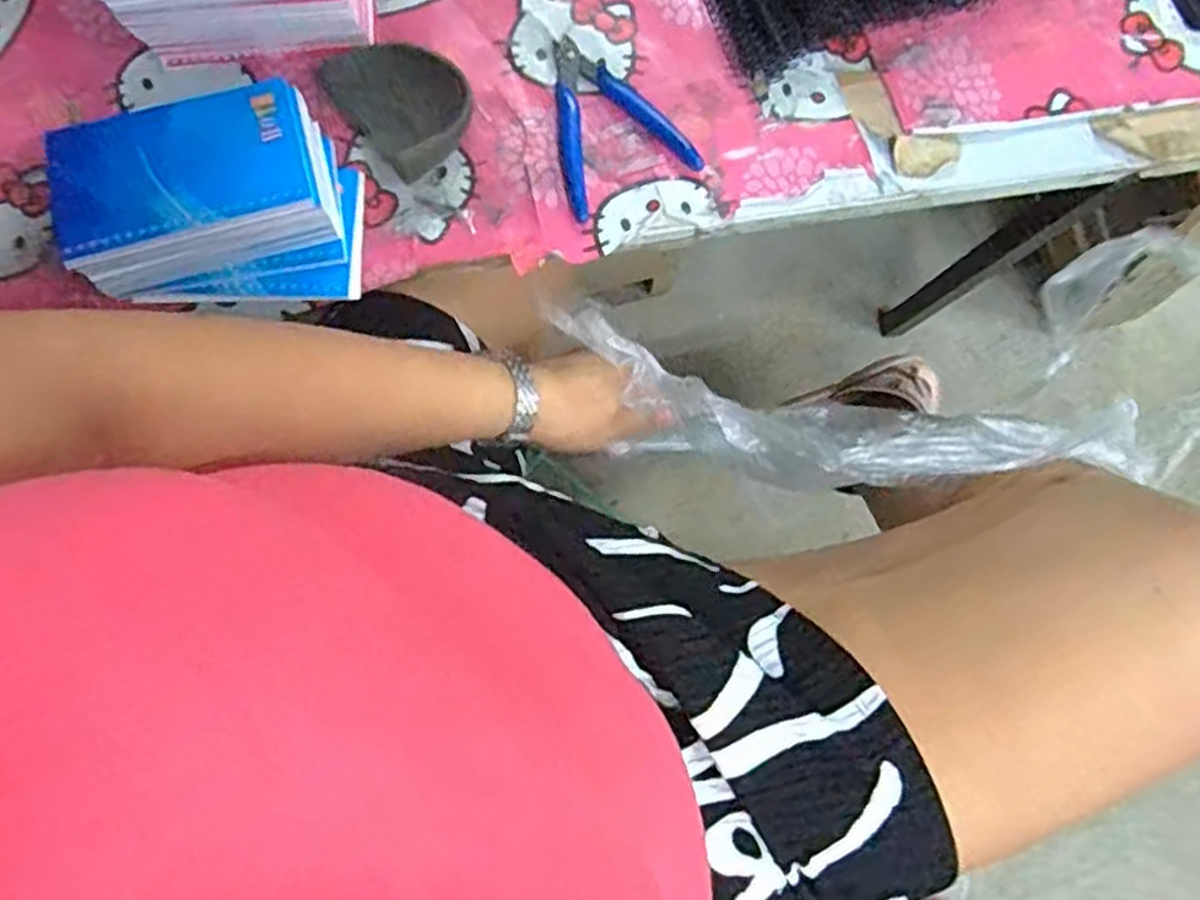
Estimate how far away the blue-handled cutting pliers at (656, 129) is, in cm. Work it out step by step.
Edges: (580, 52), (581, 226)
Real span parallel to the image plane ≈ 11.0 cm
Span in the image = √((581 - 580)² + (226 - 52)²) = 174 px
Focal length ≈ 810 px
Distance from the camera = focal length · real span / span in the image = 810 · 11.0 / 174 = 51.2 cm
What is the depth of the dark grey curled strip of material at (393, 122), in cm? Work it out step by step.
Edges: (334, 54), (438, 169)
Real span parallel to the image plane ≈ 9.4 cm
Span in the image = √((438 - 334)² + (169 - 54)²) = 155 px
Distance from the camera = focal length · real span / span in the image = 810 · 9.4 / 155 = 49.1 cm
